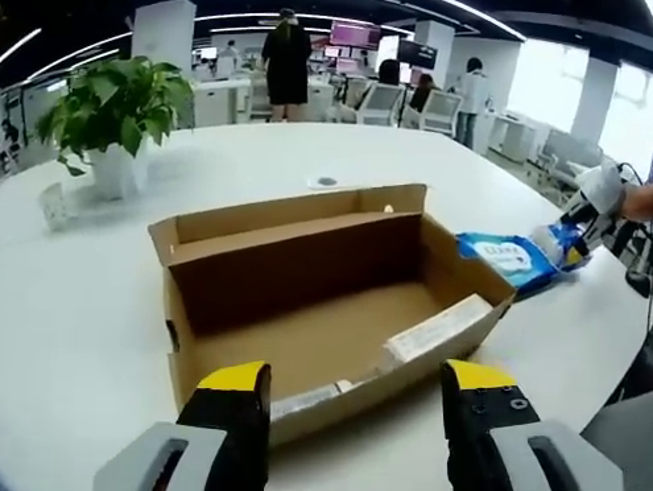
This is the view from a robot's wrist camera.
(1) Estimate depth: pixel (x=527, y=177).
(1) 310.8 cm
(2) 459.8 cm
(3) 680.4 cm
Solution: (1)
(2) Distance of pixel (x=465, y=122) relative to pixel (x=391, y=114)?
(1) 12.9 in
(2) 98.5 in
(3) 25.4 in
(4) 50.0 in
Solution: (4)
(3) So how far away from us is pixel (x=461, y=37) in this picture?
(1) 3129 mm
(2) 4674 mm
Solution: (2)
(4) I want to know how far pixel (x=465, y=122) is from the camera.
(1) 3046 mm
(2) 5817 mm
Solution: (1)
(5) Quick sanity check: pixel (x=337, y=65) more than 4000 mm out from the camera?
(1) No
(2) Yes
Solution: (1)
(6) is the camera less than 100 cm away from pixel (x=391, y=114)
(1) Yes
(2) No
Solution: (2)
